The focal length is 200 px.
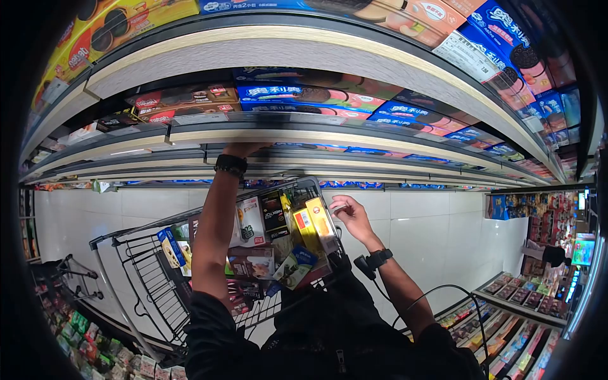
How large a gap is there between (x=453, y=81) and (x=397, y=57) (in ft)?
0.229

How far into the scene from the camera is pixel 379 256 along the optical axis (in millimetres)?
419

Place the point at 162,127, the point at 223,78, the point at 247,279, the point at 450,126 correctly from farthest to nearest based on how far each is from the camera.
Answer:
1. the point at 247,279
2. the point at 450,126
3. the point at 162,127
4. the point at 223,78

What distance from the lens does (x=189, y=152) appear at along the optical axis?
487 millimetres

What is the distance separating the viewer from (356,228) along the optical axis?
44.8 cm

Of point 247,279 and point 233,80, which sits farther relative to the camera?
point 247,279

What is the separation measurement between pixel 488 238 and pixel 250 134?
304.4 centimetres

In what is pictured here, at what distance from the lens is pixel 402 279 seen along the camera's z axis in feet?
1.250

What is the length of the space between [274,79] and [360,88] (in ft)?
0.351

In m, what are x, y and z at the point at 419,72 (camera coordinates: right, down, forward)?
(0.087, -0.102, 0.123)

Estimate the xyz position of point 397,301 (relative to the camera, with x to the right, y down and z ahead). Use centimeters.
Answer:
(18.9, 25.1, 37.4)

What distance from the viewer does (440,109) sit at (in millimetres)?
246

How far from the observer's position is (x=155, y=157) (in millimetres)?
475

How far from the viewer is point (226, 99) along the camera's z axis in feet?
0.784

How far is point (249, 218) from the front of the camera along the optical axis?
626 millimetres

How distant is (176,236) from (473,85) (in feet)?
2.950

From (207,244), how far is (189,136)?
192 mm

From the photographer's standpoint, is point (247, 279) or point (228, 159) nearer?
point (228, 159)

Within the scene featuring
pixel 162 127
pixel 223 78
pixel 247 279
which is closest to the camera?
pixel 223 78

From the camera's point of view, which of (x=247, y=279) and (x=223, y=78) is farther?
(x=247, y=279)

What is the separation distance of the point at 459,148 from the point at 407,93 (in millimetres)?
317

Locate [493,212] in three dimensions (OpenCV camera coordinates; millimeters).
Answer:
(2224, 237, 1670)

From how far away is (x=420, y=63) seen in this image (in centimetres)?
11.8
